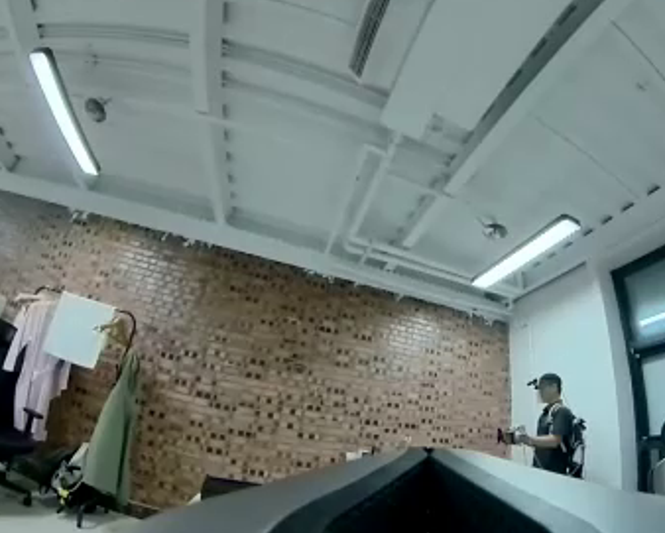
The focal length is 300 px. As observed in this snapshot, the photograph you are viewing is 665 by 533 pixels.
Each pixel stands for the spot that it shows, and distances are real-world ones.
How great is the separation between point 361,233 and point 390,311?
2.847 feet

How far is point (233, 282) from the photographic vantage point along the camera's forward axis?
112.20 inches

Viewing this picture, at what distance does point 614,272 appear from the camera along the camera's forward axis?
6.708ft

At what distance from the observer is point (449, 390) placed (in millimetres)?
2679

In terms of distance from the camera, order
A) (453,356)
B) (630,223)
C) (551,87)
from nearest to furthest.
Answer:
(551,87)
(630,223)
(453,356)

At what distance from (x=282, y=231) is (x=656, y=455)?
406.5cm

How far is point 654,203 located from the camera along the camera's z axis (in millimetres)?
1494

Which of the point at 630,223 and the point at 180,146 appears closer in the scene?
the point at 630,223

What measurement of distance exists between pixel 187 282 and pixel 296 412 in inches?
59.76

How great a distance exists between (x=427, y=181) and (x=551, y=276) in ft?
5.63

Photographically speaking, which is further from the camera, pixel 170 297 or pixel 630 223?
pixel 170 297

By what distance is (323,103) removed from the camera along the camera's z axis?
196.6cm

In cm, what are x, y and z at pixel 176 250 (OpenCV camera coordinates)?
(-150.5, -17.2, 288.6)

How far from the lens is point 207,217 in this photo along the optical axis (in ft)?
10.14

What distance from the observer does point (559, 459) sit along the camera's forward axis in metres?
1.36

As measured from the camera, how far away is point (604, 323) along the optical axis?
180.6cm

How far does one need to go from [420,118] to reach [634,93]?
4.500 ft

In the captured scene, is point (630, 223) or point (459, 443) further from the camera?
point (459, 443)

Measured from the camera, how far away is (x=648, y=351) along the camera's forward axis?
1507mm

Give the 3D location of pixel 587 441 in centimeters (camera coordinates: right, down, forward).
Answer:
(205.3, 146.1, 158.7)

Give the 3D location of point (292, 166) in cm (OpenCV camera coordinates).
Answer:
(-35.0, -82.9, 251.9)

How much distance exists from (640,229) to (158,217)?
4.43 meters

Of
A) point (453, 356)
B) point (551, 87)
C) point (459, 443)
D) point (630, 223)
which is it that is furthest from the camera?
point (453, 356)
